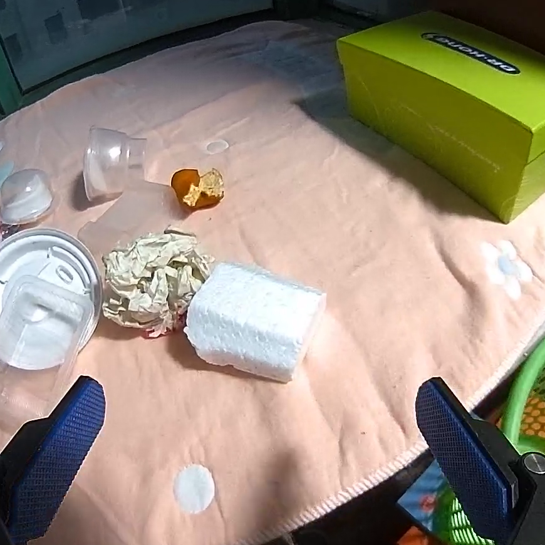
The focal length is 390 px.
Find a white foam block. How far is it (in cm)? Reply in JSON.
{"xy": [251, 320], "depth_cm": 19.3}
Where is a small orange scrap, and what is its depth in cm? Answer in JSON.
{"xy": [199, 190], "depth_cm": 28.5}
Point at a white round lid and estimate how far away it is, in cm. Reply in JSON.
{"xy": [25, 195], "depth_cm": 31.4}
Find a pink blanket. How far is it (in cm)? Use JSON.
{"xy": [206, 461], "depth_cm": 17.5}
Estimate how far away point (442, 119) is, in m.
0.254
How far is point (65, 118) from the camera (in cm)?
48.4
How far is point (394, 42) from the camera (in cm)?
28.3
